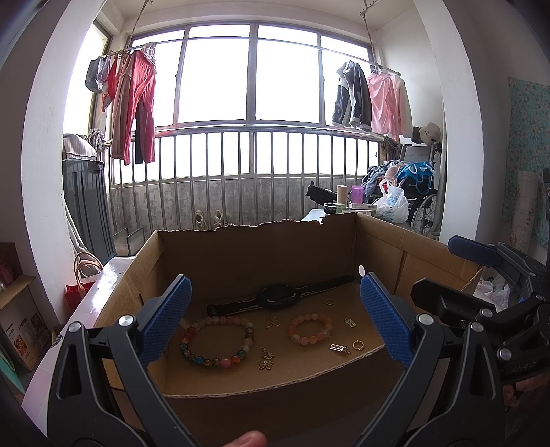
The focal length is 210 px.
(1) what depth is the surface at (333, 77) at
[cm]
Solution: 195 centimeters
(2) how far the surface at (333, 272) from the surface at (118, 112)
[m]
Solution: 1.55 meters
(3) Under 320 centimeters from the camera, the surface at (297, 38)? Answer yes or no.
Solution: yes
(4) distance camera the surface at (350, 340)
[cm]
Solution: 22 centimeters
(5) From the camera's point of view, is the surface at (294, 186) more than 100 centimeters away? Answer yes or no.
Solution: yes
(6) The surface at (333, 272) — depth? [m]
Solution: 0.36 meters
